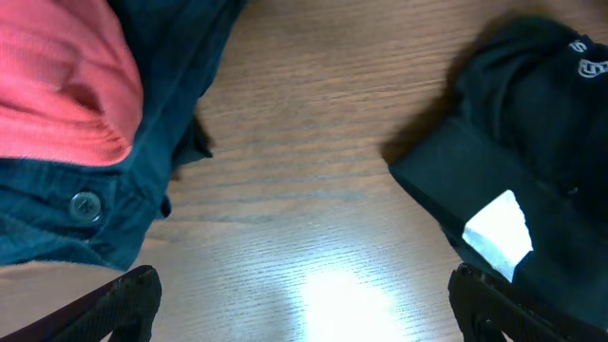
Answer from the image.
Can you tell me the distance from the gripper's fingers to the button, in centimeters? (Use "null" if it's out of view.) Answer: 14.4 cm
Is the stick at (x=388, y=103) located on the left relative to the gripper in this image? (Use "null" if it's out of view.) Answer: null
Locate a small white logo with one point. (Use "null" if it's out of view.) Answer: (x=588, y=65)
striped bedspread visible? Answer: nope
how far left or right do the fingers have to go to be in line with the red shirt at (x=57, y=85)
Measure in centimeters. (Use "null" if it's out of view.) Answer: 10.1 cm to the left
